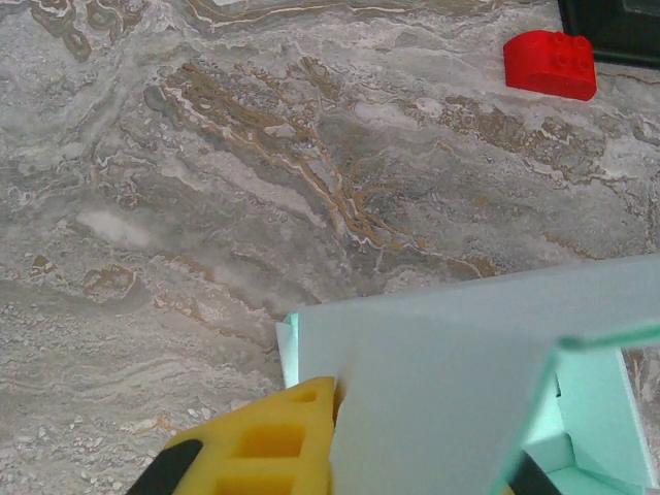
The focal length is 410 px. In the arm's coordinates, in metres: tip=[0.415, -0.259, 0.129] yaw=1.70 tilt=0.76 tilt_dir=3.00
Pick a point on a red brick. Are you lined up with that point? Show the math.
Red brick: pixel (550, 65)
Spot straight below the gripper: (286, 381)
Offset right in the picture ≈ 0.155 m
Offset up in the picture ≈ 0.188 m
Picture right, in the arm's axes = (cos(yaw), sin(yaw)) = (cos(1.70), sin(1.70)) = (-0.129, 0.992)
Picture up, in the arm's axes = (-sin(yaw), cos(yaw)) = (-0.992, -0.129)
Move = offset right × picture right + offset up × picture up = 0.155 × (-0.129, 0.992) + 0.188 × (-0.992, -0.129) = (-0.206, 0.130) m
New position = tip + move = (0.415, -0.259) + (-0.206, 0.130) = (0.209, -0.129) m
Distance to move = √((-0.206)² + 0.130²) = 0.244 m
Lined up (within 0.02 m)? 0.244 ≥ 0.02, so no
